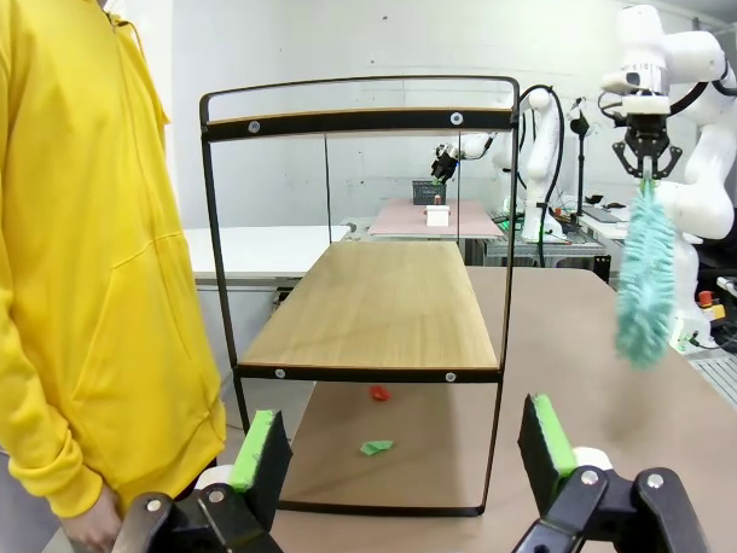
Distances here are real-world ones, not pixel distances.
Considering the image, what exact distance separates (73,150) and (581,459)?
18.33 inches

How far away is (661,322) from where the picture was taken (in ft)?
1.29

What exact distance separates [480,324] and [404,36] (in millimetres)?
3289

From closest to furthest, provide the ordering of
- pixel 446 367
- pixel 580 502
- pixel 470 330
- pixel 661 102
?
1. pixel 580 502
2. pixel 446 367
3. pixel 470 330
4. pixel 661 102

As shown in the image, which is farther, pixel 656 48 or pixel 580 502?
pixel 656 48

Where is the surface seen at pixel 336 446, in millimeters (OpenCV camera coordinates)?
(-37, 190, 463)

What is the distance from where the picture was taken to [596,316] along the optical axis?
758mm

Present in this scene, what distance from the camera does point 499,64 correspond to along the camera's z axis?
303.4 centimetres

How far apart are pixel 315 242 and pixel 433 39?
2444mm

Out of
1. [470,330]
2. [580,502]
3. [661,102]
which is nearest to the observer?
[580,502]

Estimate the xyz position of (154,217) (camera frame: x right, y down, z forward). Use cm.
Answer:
(-27.2, -7.7, 50.5)

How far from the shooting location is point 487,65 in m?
3.05

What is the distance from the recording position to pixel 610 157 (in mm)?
3114

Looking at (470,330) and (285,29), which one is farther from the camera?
(285,29)

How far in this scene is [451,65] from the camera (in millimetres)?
3076

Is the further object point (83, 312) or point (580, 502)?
point (83, 312)

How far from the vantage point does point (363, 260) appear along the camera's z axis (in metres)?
0.58

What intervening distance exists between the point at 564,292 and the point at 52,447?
0.94m

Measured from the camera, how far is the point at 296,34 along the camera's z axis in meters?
3.11

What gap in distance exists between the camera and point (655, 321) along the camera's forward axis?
1.289ft

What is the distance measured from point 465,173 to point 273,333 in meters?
2.91

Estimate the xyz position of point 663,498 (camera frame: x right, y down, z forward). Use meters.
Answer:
(0.072, 0.053, 0.079)

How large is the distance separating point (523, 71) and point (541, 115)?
5.374 feet
